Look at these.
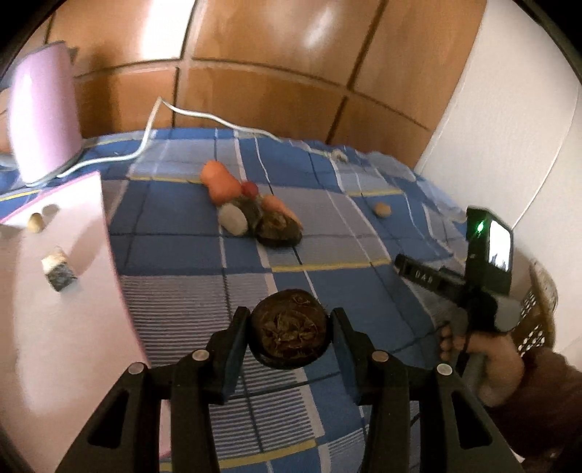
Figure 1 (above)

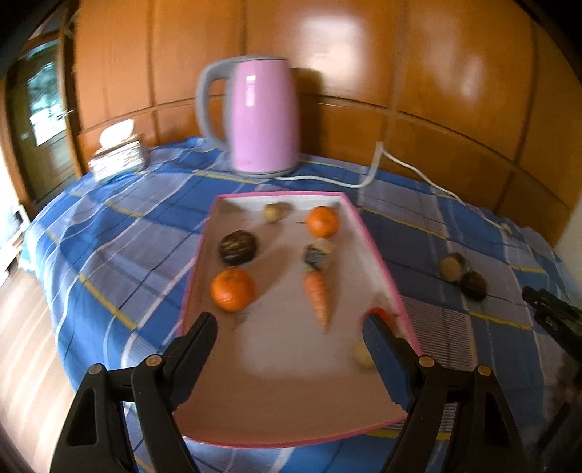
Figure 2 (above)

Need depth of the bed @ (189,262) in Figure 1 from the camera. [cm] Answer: 19.2 centimetres
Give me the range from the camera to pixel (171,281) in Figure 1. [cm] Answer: 17.3 centimetres
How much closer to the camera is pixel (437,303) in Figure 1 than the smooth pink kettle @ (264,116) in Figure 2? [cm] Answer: 9.6 centimetres
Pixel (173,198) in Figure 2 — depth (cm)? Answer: 37.2 centimetres
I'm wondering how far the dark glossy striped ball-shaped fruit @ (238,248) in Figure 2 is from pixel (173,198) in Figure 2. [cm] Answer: 23.3 centimetres
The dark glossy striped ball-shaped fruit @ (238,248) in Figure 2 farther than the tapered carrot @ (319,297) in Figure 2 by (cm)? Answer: 3.3 centimetres
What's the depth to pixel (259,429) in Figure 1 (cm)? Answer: 11.4 centimetres
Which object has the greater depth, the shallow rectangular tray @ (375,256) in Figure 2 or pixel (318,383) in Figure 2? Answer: the shallow rectangular tray @ (375,256) in Figure 2
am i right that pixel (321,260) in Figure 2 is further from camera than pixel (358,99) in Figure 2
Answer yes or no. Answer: no
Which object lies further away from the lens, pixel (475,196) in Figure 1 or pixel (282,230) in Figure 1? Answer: pixel (475,196) in Figure 1
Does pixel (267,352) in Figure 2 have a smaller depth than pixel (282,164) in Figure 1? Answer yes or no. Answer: yes
